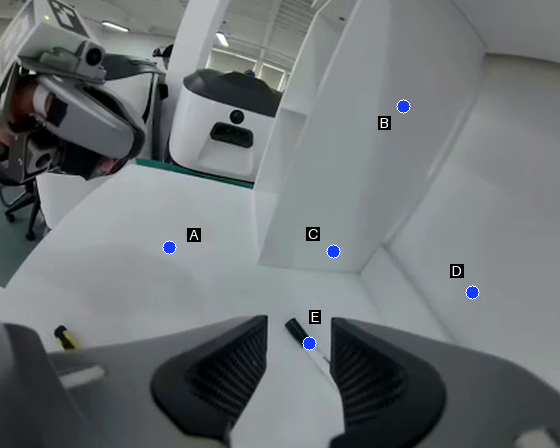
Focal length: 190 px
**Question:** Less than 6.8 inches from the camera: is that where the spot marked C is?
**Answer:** no

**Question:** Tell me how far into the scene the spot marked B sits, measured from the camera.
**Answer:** 8.1 inches

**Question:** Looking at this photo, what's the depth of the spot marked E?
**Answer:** 9.3 inches

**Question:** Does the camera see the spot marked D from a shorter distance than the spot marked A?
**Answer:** yes

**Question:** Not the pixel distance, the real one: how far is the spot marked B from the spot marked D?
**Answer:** 10.9 inches

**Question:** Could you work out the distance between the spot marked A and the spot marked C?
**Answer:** 11.2 inches

